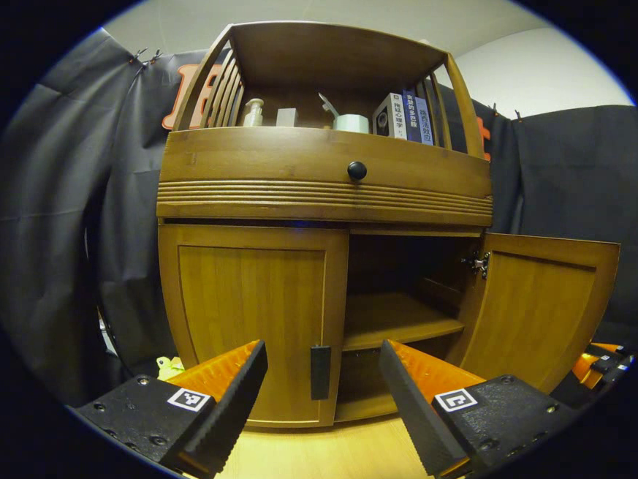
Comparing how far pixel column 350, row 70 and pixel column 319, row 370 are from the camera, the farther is pixel column 350, row 70.
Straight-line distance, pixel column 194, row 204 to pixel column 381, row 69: 64 cm.
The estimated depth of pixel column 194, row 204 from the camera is 26 cm.
